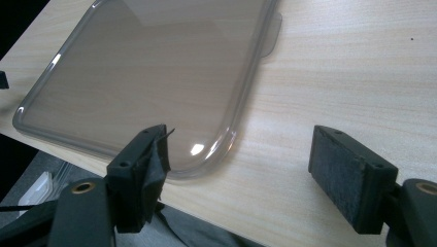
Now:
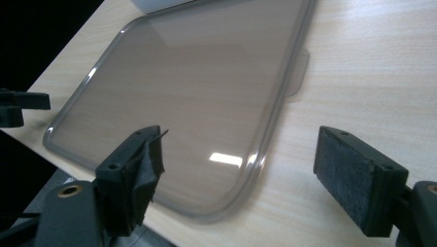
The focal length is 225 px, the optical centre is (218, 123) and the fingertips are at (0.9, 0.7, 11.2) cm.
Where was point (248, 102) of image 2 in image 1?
[225, 66]
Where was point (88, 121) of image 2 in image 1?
[62, 100]
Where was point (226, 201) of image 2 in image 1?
[205, 156]
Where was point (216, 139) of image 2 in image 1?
[194, 102]
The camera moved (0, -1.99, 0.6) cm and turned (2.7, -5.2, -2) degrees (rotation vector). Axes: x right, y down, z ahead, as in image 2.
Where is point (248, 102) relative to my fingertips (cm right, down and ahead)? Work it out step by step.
Same point in image 1: (225, 66)
Lens distortion: small
With the camera's turn undone = (225, 66) rotated by (-2.7, 5.2, 2) degrees = (247, 77)
Disparity in y = 77 - 102 = -25 px
Pixels from centre = 77 - 123 = -46 px
Depth = (focal length * move down - pixels from centre * move ahead) / disparity = (225 * (-1.99) - (-46) * 0.6) / (-25) = (-447.75 - (-27.6)) / (-25) = -420.15 / (-25) = 16.8 cm
Right of the camera = (x - centre x) * depth / focal length = (248 - 218) * 16.8 / 225 = 2.2 cm
Down from the camera = (y - centre y) * depth / focal length = (102 - 123) * 16.8 / 225 = -1.6 cm
From the fingertips = (right, down, depth) - fingertips = (2.2, -1.6, 16.8) - (0.9, 0.7, 11.2) = (1.3, -2.3, 5.6) cm
Would closing now pinch that exact spot? no
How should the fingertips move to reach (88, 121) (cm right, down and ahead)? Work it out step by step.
Same point in image 1: (62, 100)
Lens distortion: small, but the parallax is too slight for a reliable depth
Depth by eye ~ 28.4 cm
Right of the camera ~ -16.6 cm
Down from the camera ~ -0.2 cm
From the fingertips = (right, down, depth) - fingertips = (-16.6, -0.2, 28.4) - (0.9, 0.7, 11.2) = (-17.5, -0.9, 17.2) cm
Would closing now pinch that exact spot? no
